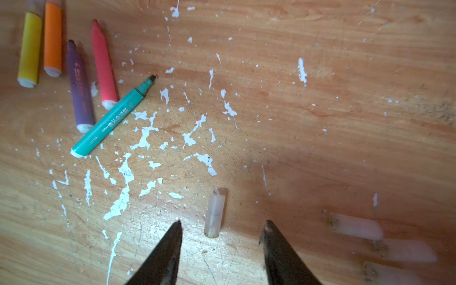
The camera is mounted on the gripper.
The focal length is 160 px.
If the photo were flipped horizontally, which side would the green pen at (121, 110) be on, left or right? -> right
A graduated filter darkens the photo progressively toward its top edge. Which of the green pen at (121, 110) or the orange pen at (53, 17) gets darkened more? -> the orange pen
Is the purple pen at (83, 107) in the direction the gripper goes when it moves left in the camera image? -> yes
